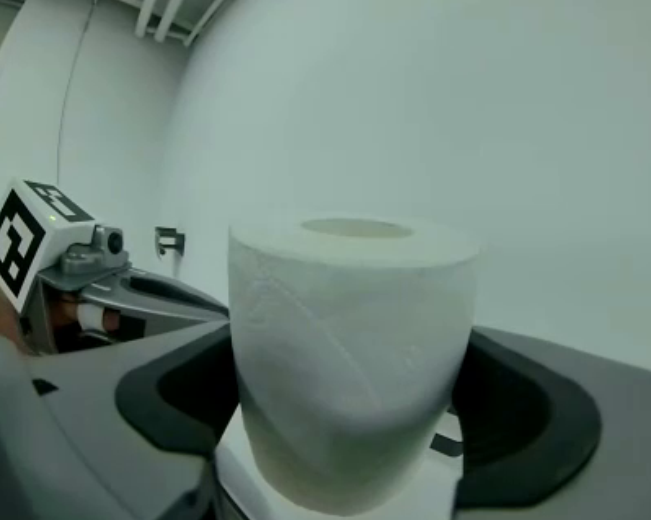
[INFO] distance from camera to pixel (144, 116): 146.3 centimeters
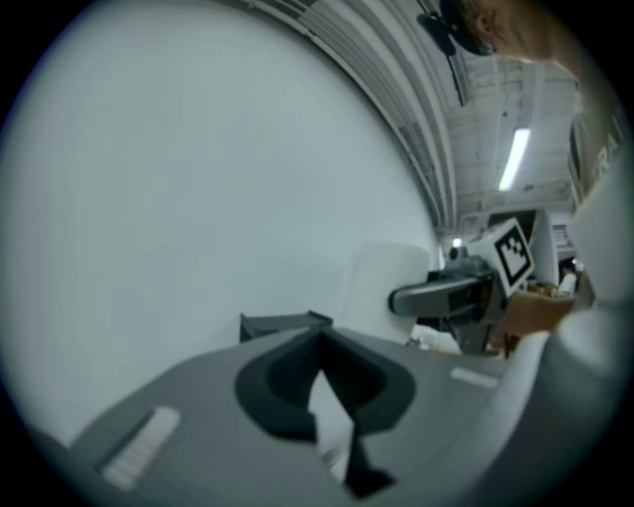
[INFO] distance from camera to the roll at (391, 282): 13.3 centimeters
